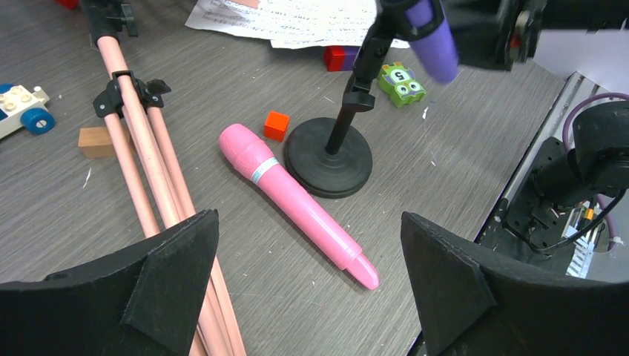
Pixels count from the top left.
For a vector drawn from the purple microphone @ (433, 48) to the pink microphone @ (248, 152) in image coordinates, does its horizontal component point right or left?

left

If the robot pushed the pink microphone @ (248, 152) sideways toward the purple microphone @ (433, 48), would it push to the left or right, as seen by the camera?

right

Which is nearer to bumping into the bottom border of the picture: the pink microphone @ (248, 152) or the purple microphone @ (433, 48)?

the pink microphone

